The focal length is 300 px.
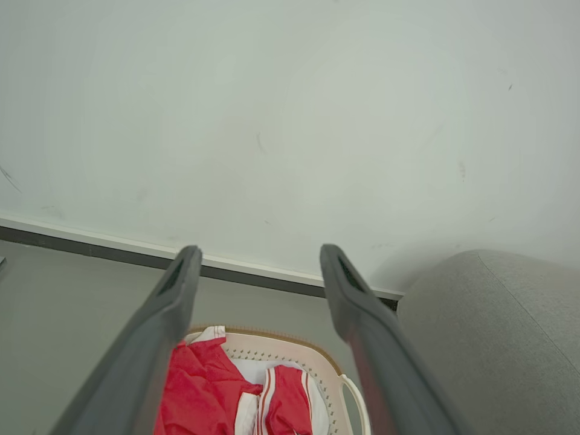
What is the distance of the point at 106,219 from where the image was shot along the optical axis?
612 mm

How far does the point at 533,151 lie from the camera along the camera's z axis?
26.21 inches

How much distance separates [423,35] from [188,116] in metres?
0.416

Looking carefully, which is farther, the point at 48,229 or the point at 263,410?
the point at 48,229

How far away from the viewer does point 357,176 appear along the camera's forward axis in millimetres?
642

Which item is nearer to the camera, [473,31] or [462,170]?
[473,31]

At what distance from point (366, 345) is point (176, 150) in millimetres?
561

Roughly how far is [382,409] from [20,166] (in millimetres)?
734

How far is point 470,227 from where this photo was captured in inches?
30.06

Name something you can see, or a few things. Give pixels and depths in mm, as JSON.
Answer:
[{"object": "basket", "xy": [289, 354], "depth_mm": 512}, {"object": "clothing", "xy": [210, 386], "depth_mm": 400}]

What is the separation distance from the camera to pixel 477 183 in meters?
0.692

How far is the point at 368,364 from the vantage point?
2.76 inches

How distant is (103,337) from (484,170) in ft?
2.796

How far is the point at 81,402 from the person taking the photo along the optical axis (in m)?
0.050

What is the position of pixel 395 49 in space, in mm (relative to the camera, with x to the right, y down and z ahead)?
(174, -278, 519)

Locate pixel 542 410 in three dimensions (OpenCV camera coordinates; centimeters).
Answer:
(34.3, 26.3, 41.0)

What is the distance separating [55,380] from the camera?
425 millimetres

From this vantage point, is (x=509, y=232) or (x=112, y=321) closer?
(x=112, y=321)
